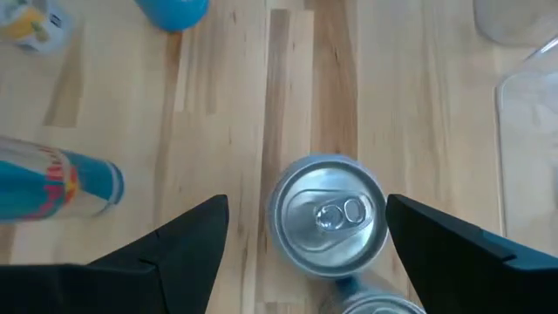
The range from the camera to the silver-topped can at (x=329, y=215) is 5.4 inches.
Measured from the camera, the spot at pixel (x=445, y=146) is 10.3 inches away.
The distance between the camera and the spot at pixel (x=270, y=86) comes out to 10.8 inches.
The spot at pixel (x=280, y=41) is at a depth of 11.1 inches.
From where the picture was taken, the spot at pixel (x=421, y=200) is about 10.0 inches away.
